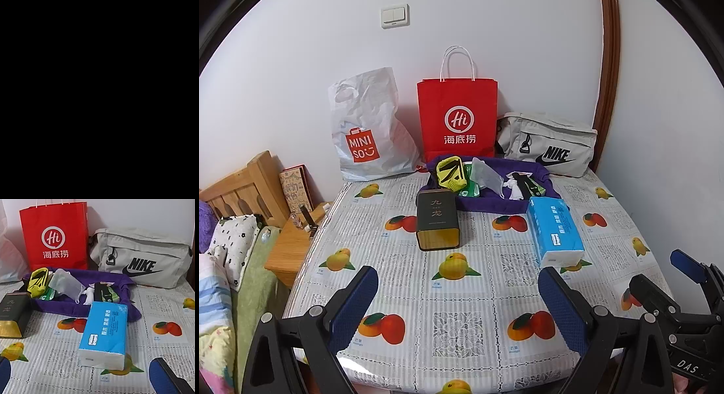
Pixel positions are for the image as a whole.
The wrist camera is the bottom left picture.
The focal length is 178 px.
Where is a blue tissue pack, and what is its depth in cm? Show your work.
Pixel: (104, 335)
Opposite edges: (83, 332), (126, 338)
Apparent size = sqrt((126 - 83)^2 + (338 - 332)^2) = 43 px
Physical size ≈ 8.6 cm
Depth = focal length * physical size / apparent size = 178 * 8.6 / 43 = 35.6 cm
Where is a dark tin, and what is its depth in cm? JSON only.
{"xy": [10, 318], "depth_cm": 39.4}
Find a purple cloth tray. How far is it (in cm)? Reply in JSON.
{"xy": [59, 309], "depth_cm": 48.6}
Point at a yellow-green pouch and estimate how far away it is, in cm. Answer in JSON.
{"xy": [38, 283], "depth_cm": 54.2}
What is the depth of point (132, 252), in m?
0.556
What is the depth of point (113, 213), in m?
0.630
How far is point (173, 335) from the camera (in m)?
0.402
